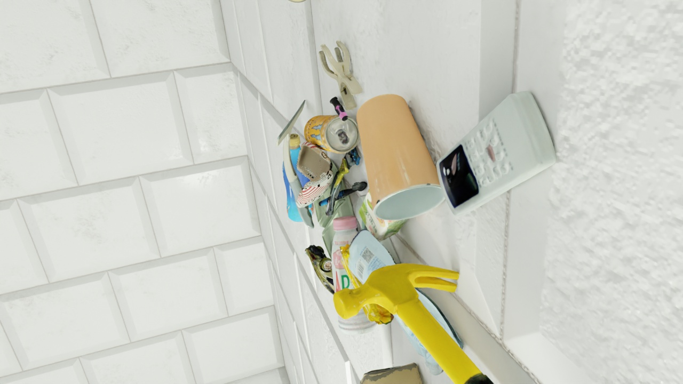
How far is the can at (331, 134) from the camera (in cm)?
78.8
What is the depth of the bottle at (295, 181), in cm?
114.9
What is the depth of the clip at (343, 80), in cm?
71.0
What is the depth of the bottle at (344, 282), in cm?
84.0
